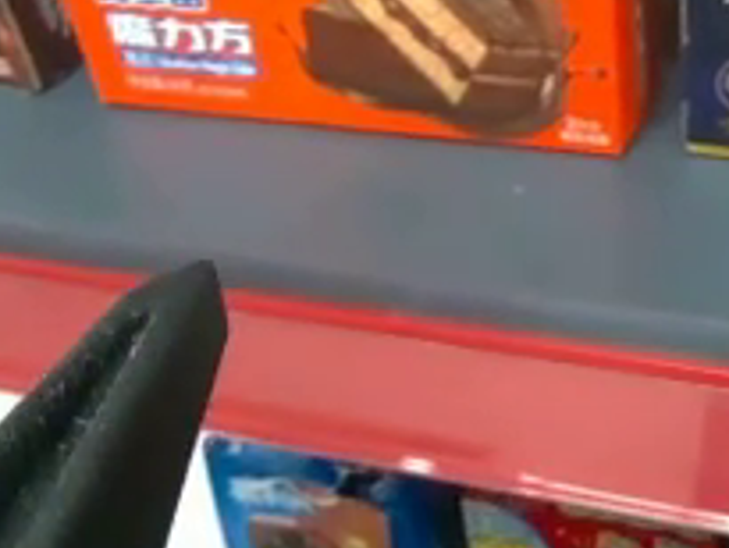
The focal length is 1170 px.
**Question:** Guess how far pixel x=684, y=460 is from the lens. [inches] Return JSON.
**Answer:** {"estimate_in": 9.9}

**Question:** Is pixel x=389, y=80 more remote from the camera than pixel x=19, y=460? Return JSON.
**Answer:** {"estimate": true}

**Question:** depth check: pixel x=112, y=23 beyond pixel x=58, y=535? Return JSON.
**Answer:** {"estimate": true}

